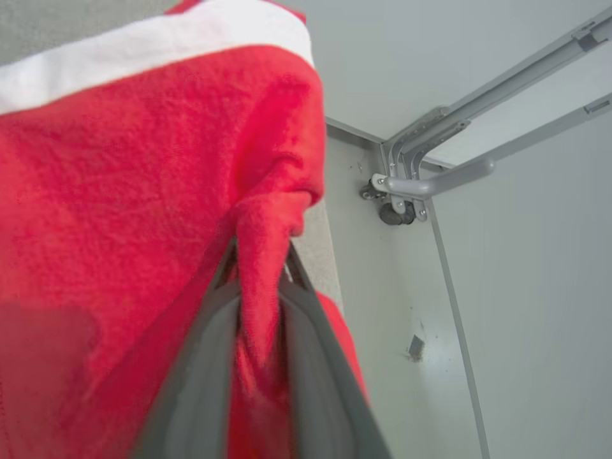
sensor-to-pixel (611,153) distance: 590 millimeters
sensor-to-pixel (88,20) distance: 165 millimeters
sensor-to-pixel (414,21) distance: 567 millimeters
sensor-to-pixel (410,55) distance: 627 millimeters
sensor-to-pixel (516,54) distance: 666 millimeters
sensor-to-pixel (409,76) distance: 679 millimeters
